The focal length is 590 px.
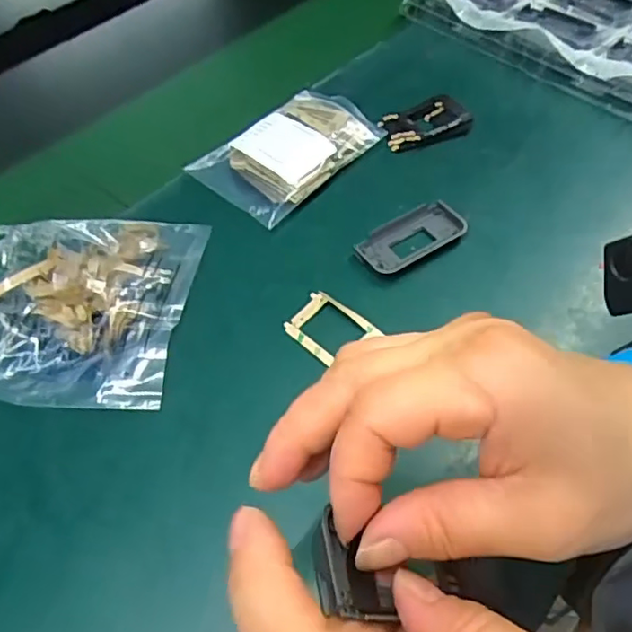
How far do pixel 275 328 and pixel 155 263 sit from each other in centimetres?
9.2

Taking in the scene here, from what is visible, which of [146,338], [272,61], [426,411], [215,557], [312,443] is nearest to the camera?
[426,411]

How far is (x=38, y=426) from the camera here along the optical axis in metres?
0.326

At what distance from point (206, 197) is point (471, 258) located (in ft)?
0.634

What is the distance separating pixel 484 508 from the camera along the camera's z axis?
0.570 ft

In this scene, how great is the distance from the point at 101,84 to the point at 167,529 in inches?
20.77

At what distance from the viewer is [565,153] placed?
456 mm

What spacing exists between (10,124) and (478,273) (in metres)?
0.522

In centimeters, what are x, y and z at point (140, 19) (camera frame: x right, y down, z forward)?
(-18.8, -31.8, 63.8)

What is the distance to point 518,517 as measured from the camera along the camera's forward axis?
16.9cm

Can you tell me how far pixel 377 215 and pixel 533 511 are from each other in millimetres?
277

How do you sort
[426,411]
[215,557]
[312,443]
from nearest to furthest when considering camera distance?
[426,411]
[312,443]
[215,557]

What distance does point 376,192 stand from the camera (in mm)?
428

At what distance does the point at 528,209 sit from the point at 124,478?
324 mm

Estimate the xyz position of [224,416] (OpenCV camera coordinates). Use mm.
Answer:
(-51, 57, 333)

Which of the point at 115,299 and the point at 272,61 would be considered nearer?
the point at 115,299

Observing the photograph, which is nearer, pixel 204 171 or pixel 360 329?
pixel 360 329

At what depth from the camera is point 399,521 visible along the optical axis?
0.182m

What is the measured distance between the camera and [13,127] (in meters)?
0.630

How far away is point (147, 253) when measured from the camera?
0.392 metres

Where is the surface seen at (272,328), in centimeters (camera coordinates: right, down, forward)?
(-2.7, 0.7, 36.3)

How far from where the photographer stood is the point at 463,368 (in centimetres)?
16.7

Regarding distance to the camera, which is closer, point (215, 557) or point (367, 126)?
point (215, 557)
